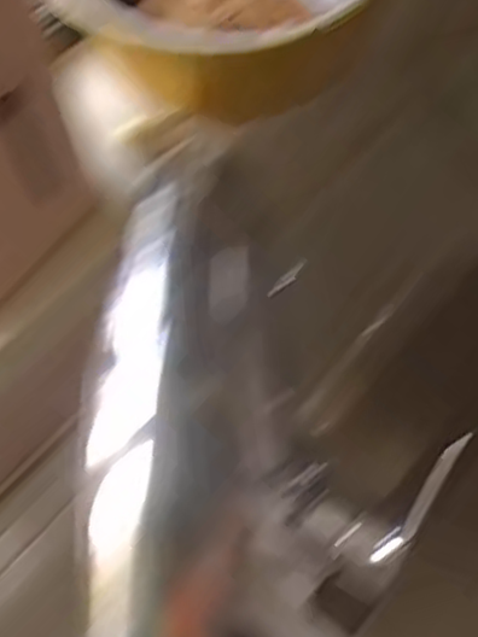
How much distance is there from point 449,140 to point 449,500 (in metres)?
0.350

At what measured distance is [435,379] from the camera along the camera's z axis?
0.812 metres

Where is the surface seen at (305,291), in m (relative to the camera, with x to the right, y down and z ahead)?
(0.067, -0.027, 0.828)

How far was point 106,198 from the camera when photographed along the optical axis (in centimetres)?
41.6

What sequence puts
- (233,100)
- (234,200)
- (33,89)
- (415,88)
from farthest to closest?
1. (234,200)
2. (415,88)
3. (233,100)
4. (33,89)

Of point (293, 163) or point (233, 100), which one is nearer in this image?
point (233, 100)

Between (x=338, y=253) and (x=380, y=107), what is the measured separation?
0.147m

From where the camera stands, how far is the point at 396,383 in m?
0.832

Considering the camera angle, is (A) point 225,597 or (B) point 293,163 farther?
(B) point 293,163

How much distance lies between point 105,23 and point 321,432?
543 mm

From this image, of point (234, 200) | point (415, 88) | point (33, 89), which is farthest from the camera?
point (234, 200)

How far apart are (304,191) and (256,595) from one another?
431 mm

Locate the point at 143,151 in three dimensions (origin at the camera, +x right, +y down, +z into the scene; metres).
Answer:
(-0.048, -0.084, 0.423)

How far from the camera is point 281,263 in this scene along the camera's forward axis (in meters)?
0.821

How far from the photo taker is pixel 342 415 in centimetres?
85.2

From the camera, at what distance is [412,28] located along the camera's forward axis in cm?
67.7

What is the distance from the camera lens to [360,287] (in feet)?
2.651

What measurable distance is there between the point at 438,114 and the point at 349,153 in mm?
90

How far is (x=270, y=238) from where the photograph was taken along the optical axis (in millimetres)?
813

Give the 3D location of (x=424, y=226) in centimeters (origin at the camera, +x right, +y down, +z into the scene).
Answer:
(17.1, -8.5, 76.2)

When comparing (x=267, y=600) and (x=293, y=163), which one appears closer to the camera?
(x=267, y=600)

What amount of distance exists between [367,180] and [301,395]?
9.25 inches

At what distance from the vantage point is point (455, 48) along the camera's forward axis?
673 millimetres
